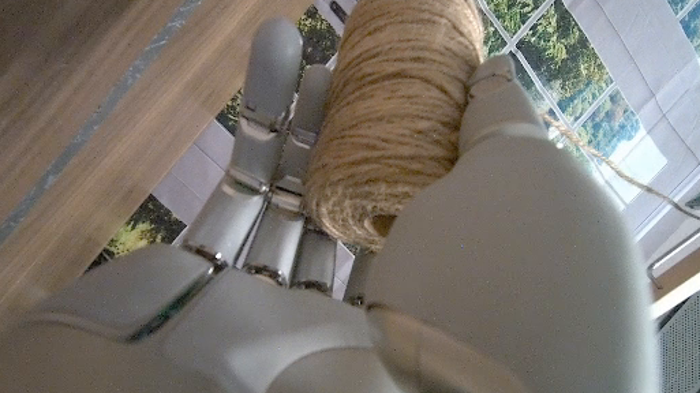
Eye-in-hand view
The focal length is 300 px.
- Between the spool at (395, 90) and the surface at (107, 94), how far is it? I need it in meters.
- About 0.248 meters
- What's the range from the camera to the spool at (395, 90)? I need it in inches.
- About 3.9 inches
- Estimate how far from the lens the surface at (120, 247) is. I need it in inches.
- About 19.7 inches
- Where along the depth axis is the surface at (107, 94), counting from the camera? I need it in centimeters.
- About 23.9 centimeters
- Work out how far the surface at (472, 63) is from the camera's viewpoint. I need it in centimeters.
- About 10.3 centimeters
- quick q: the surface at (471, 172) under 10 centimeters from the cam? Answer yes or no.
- Yes
